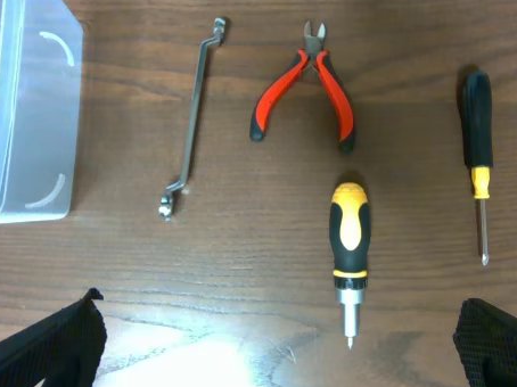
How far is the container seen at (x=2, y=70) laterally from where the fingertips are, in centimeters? 14.8 cm to the left
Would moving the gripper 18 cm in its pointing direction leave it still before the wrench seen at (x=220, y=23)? Yes
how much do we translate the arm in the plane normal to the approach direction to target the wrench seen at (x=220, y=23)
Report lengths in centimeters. 4.8 cm to the left and 7.3 cm up
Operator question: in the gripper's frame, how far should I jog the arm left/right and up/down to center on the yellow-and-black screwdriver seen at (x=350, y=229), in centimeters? 5.0 cm to the right and 5.8 cm down
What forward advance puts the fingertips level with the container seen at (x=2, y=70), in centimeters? 13.4 cm
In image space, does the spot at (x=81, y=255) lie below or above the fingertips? Above
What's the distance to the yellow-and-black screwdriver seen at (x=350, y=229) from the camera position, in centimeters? 25.7 cm
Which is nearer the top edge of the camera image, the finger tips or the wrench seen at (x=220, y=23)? The wrench seen at (x=220, y=23)
